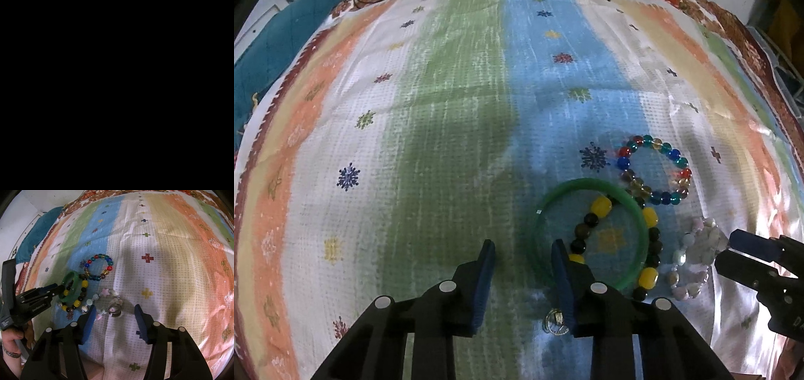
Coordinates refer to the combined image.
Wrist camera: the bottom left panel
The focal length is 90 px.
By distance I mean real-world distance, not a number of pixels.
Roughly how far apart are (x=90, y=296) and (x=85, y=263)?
7.4 centimetres

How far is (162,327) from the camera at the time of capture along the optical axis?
0.069 meters

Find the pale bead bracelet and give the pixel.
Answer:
(102, 301)

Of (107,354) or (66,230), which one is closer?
(107,354)

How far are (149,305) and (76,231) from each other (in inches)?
13.04

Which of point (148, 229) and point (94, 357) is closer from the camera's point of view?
point (94, 357)

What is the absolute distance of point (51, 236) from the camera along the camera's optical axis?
1.282ft

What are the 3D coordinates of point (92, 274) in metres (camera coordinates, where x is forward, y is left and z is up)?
(0.168, 0.047, 0.021)

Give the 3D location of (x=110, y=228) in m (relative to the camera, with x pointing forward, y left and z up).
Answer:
(0.198, 0.015, 0.146)

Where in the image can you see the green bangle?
(74, 277)

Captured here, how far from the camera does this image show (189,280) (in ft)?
0.341

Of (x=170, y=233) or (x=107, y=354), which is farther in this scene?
(x=170, y=233)

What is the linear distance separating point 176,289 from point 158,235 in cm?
11.0

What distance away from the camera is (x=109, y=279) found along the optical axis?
0.150 meters

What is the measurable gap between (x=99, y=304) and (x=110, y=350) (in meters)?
0.077

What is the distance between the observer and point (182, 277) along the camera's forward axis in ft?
0.359

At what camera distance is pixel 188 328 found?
0.087 m

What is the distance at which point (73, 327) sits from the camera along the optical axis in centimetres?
6.9

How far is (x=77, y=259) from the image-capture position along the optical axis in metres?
0.204
